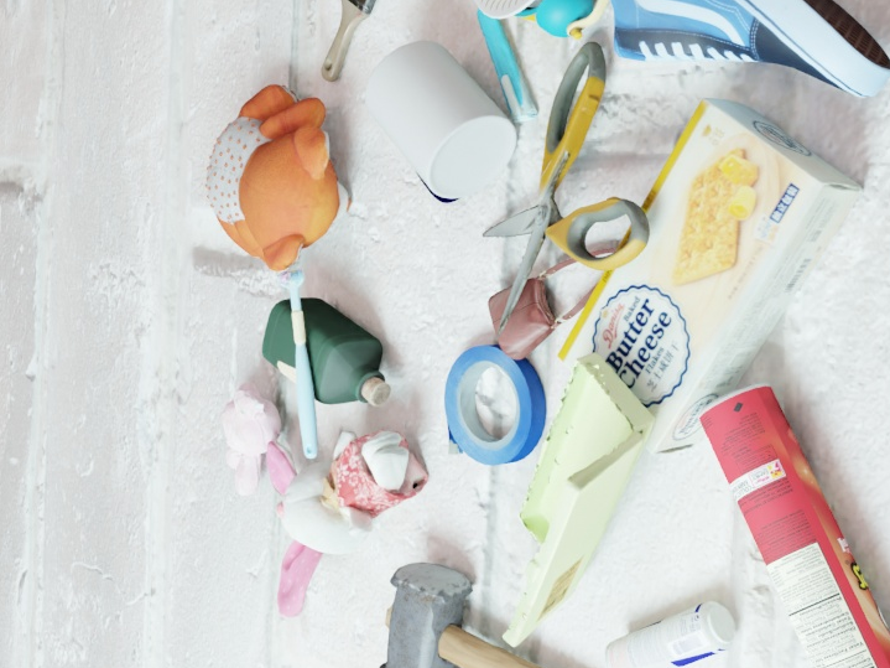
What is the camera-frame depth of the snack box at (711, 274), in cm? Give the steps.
Edge pixels: (834, 166), (653, 448)
Physical span parallel to the image plane ≈ 21.5 cm
Apparent span = sqrt((834 - 653)^2 + (448 - 166)^2) = 335 px
Focal length ≈ 1140 px
Distance = focal length * physical span / apparent span = 1140 * 21.5 / 335 = 73.2 cm
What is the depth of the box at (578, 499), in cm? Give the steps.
Edge pixels: (617, 375), (510, 646)
Physical span parallel to the image plane ≈ 19.3 cm
Apparent span = sqrt((617 - 510)^2 + (646 - 375)^2) = 291 px
Distance = focal length * physical span / apparent span = 1140 * 19.3 / 291 = 75.6 cm
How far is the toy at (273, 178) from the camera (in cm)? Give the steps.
Edge pixels: (274, 84), (274, 272)
Physical span parallel to the image plane ≈ 16.6 cm
Apparent span = 272 - 84 = 188 px
Distance = focal length * physical span / apparent span = 1140 * 16.6 / 188 = 100.7 cm
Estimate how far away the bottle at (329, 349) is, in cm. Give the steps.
Edge pixels: (269, 314), (387, 398)
Physical span parallel to the image plane ≈ 12.3 cm
Apparent span = sqrt((387 - 269)^2 + (398 - 314)^2) = 145 px
Distance = focal length * physical span / apparent span = 1140 * 12.3 / 145 = 96.7 cm
